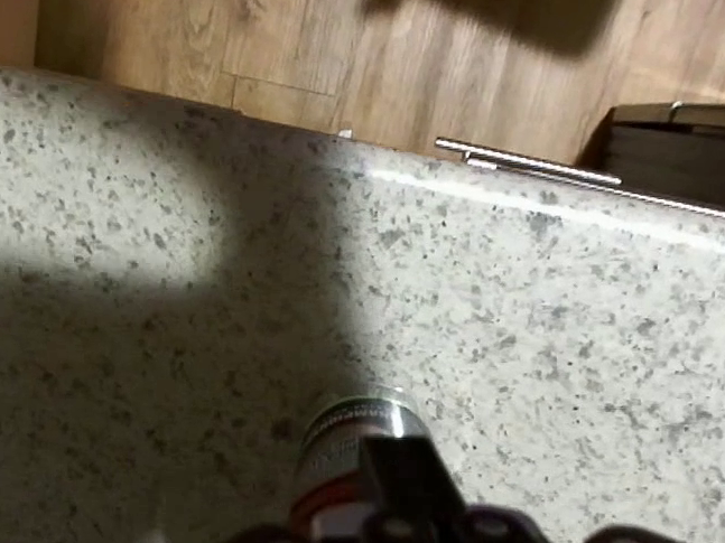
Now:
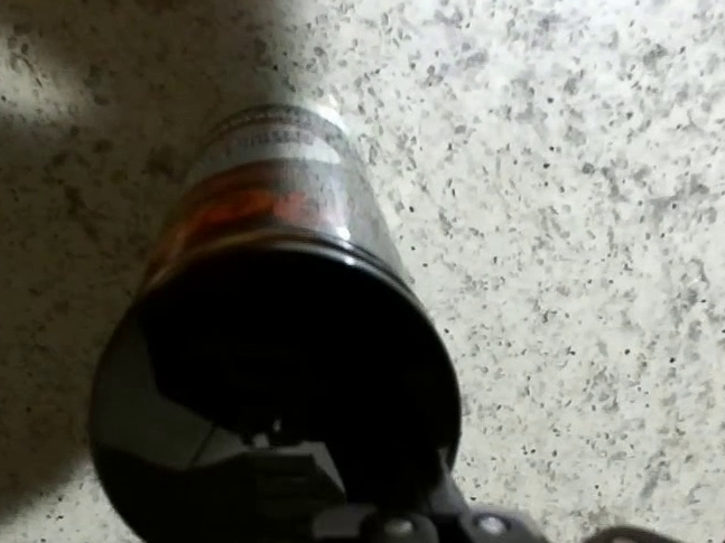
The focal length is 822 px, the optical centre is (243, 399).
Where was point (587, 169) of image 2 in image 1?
[609, 408]
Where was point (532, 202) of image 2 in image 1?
[569, 435]
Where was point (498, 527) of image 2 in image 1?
on the gripper
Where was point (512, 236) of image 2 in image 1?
[558, 460]
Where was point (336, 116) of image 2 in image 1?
[408, 389]
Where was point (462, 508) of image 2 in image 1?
on the gripper
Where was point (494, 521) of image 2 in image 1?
on the gripper
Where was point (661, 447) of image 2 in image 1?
out of view
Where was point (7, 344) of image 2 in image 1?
out of view
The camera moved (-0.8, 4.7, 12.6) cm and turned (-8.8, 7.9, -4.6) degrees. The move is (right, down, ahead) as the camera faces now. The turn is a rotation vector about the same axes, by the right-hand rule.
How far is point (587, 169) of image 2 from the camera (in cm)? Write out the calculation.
Match in image 1: (609, 408)
Lens distortion: small
With the camera's turn undone = (609, 408) rotated by (8.8, -7.9, 4.6) degrees = (486, 307)
Parallax in y = 307 − 169 = 138 px
Pixels from centre = 307 − 399 = -92 px
Depth = (focal length × move down − pixels from centre × move ahead) / parallax = (822 × 4.7 − (-92) × 12.6) / 138 = (3863.4 − (-1159.2)) / 138 = 5022.6 / 138 = 36.4 cm
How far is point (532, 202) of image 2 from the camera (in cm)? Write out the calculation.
Match in image 1: (569, 435)
Lens distortion: small
With the camera's turn undone = (569, 435) rotated by (8.8, -7.9, 4.6) degrees = (446, 330)
Parallax in y = 330 − 202 = 128 px
Pixels from centre = 330 − 399 = -69 px
Depth = (focal length × move down − pixels from centre × move ahead) / parallax = (822 × 4.7 − (-69) × 12.6) / 128 = (3863.4 − (-869.4)) / 128 = 4732.8 / 128 = 37.0 cm
